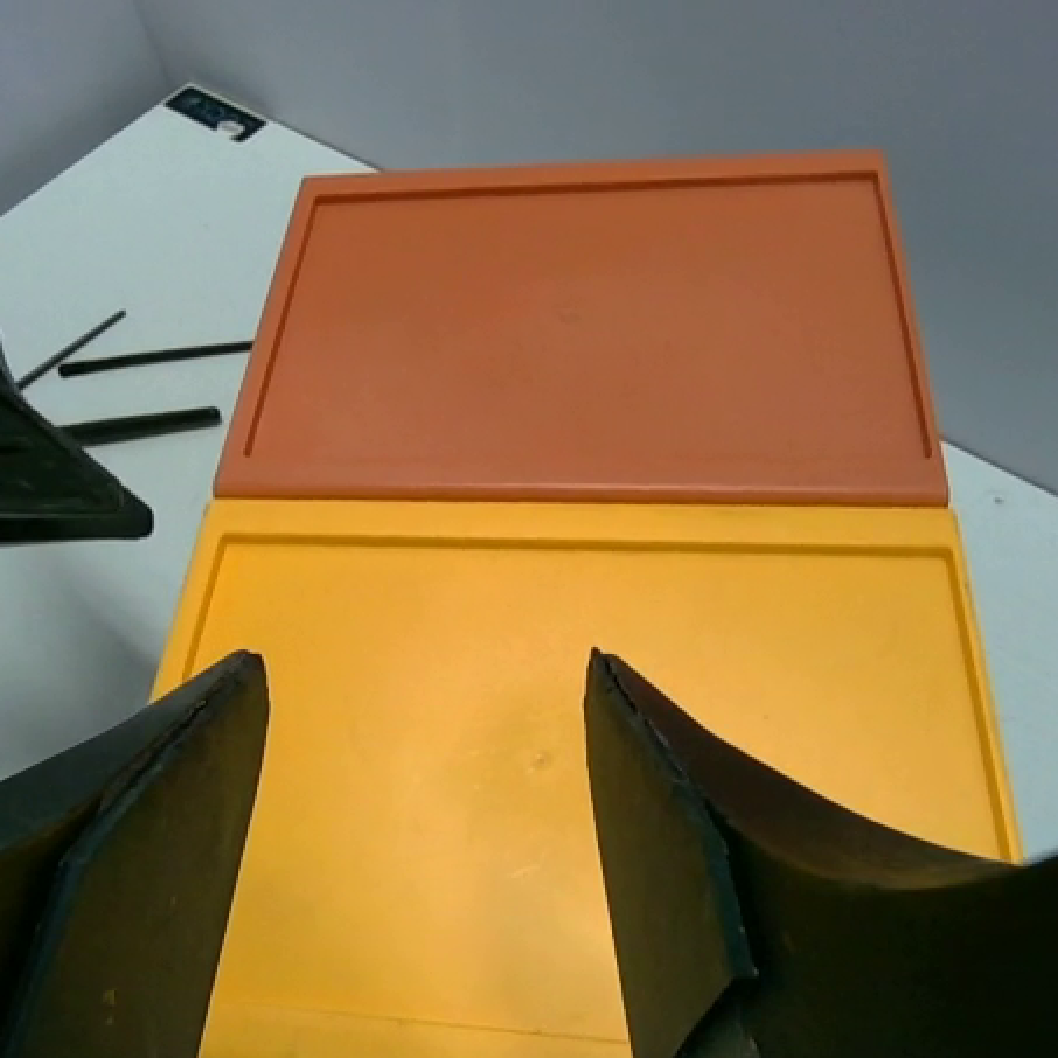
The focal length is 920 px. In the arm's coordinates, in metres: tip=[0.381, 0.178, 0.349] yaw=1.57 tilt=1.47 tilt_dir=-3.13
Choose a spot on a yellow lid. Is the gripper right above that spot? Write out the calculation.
Yellow lid: at (419, 947)
Going straight down, the gripper lands at: (478, 851)
Offset right in the picture: about -0.015 m
Offset up in the picture: about -0.023 m
Picture right, in the arm's axes = (cos(yaw), sin(yaw)) = (cos(1.57), sin(1.57)) = (0.001, 1.000)
Picture up, in the arm's axes = (-sin(yaw), cos(yaw)) = (-1.000, 0.001)
Move = offset right * picture right + offset up * picture up = -0.015 * (0.001, 1.000) + (-0.023) * (-1.000, 0.001) = (0.023, -0.015) m
Goal = tip + move = (0.381, 0.178) + (0.023, -0.015) = (0.404, 0.163) m
Distance to move = sqrt(0.023^2 + (-0.015)^2) = 0.027 m
Lined up (within 0.02 m)? 0.027 >= 0.02, so no
